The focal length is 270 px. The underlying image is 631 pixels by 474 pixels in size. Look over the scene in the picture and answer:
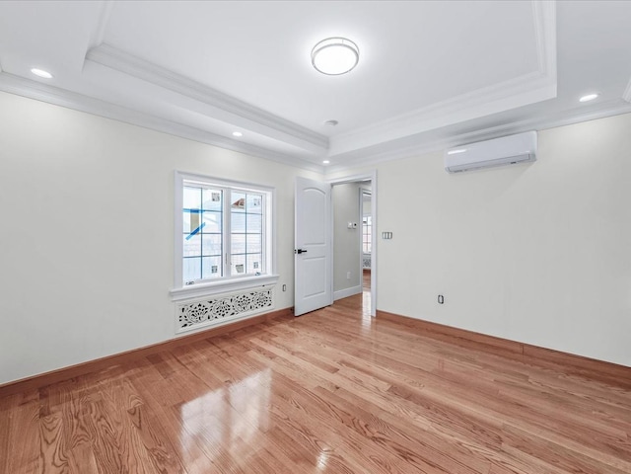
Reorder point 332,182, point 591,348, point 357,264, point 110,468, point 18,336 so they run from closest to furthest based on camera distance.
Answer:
point 110,468
point 18,336
point 591,348
point 332,182
point 357,264

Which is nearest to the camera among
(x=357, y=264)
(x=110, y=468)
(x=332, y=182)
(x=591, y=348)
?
(x=110, y=468)

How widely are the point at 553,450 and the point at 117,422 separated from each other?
2.70 metres

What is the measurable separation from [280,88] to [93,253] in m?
2.29

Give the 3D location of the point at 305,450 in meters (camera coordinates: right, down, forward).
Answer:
(-0.06, 1.23, 1.55)

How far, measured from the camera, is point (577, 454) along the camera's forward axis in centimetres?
153

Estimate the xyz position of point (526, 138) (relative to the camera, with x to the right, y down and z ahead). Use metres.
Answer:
(2.10, -0.97, 2.67)

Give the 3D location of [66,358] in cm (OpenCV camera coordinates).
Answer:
(-212, 104, 229)

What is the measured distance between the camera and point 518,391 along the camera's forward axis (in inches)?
84.8

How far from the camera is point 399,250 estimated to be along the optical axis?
12.5ft

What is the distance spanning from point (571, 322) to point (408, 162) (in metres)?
2.47

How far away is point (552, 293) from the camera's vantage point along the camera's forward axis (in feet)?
8.82

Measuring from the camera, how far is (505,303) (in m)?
2.96

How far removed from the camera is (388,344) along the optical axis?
308cm

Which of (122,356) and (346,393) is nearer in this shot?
(346,393)

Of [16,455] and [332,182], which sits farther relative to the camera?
[332,182]

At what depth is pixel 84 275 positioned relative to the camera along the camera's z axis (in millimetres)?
2379

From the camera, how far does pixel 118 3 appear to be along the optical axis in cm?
162

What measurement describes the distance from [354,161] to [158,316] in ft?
11.1

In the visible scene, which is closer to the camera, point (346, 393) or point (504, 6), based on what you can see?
point (504, 6)

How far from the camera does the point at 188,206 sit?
316 centimetres

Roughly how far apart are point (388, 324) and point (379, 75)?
3.03 metres

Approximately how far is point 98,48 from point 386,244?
11.9ft
